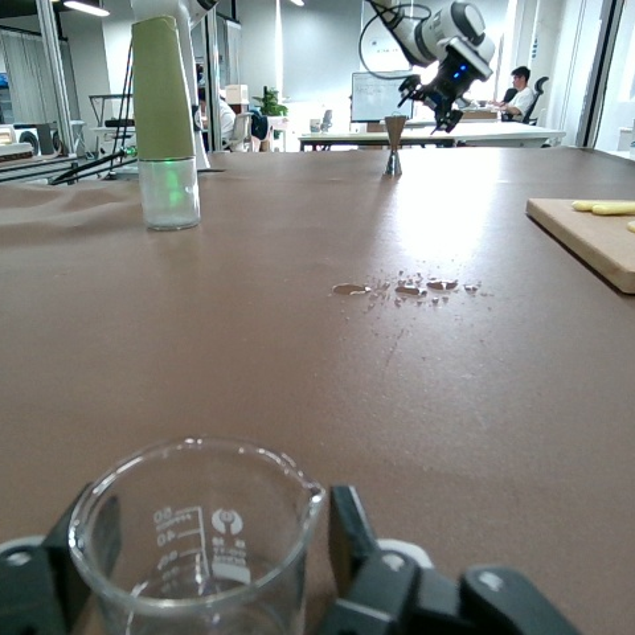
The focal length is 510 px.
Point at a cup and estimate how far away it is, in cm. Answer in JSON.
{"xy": [191, 536], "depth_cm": 15.1}
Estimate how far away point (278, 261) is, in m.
0.49
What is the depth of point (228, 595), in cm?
10.9
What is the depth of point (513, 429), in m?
0.22
